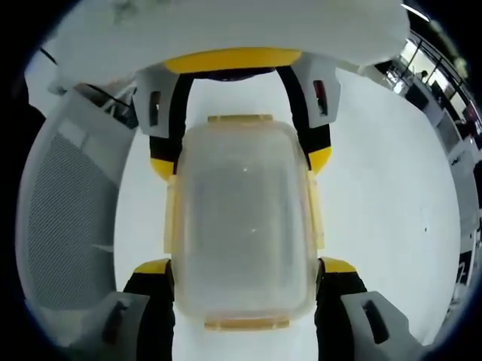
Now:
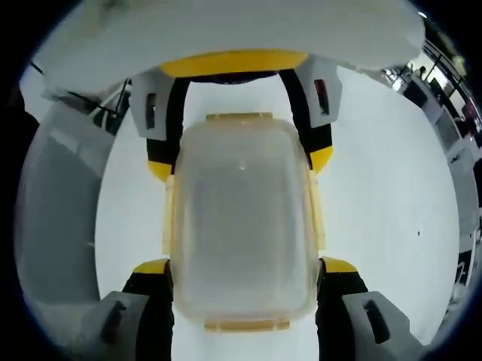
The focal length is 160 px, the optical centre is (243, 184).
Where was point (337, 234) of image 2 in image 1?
[362, 229]
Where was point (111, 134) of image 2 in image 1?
[129, 127]
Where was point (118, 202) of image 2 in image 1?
[143, 202]
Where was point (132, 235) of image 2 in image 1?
[162, 237]
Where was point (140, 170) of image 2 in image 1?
hidden
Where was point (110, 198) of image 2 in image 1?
[132, 198]
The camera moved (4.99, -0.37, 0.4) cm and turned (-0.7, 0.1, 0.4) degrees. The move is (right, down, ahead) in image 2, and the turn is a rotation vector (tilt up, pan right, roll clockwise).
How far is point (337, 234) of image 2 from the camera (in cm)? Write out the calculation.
Match in image 1: (362, 229)
Lens distortion: too large to triangulate
Depth ≈ 17.3 cm
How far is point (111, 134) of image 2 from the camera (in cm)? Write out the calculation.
Match in image 1: (129, 127)
Lens distortion: too large to triangulate
Depth ≈ 22.8 cm
